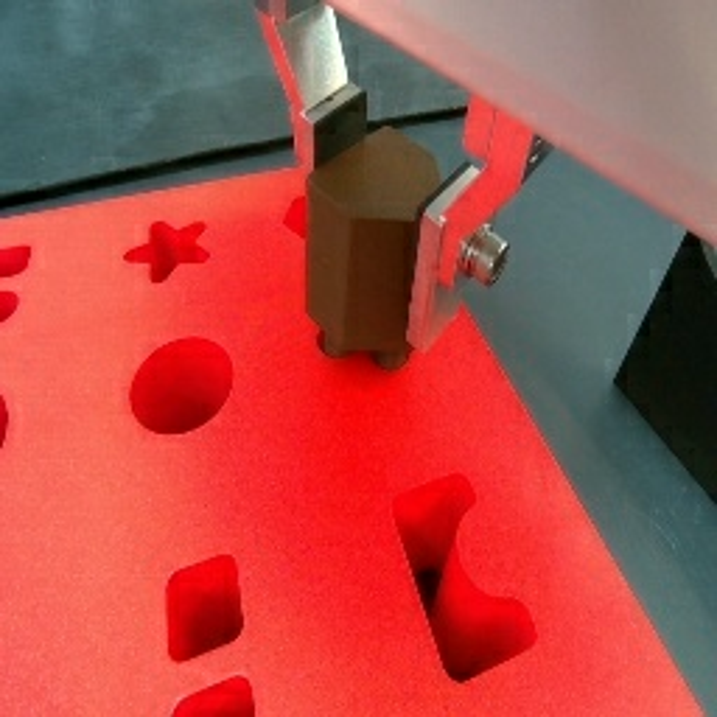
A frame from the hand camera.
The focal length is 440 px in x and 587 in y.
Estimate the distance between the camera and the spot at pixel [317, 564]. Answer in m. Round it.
roughly 0.12 metres

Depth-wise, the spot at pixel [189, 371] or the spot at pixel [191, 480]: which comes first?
the spot at pixel [191, 480]

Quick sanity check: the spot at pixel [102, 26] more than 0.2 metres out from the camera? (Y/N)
Y

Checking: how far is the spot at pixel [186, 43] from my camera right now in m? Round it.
roughly 0.33 metres

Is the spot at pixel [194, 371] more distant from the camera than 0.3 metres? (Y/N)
N

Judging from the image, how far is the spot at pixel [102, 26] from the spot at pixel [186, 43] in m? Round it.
roughly 0.06 metres

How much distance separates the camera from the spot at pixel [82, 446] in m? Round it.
roughly 0.14 metres

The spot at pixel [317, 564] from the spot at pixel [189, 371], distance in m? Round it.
roughly 0.09 metres

